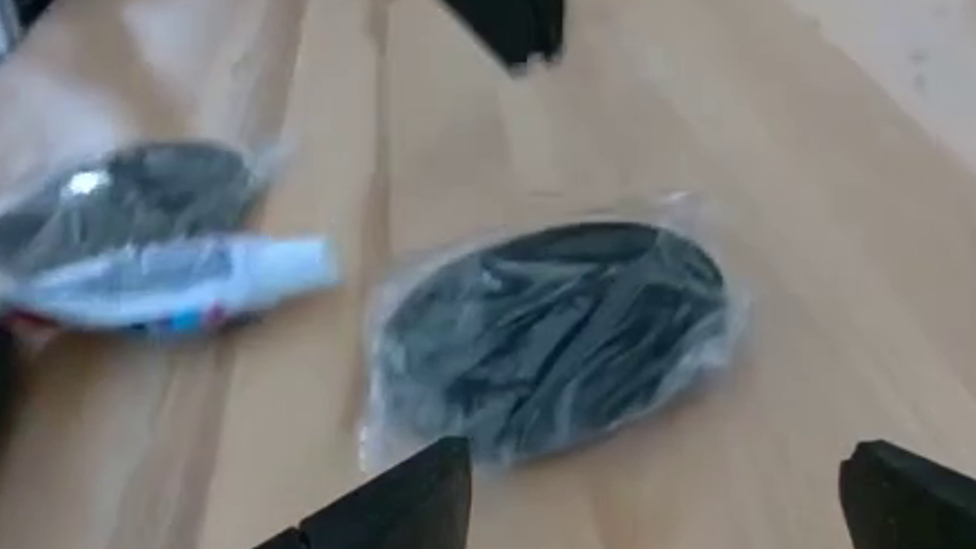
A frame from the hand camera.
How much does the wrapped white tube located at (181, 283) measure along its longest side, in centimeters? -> 8.9 cm
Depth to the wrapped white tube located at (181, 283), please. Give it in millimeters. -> 211 mm
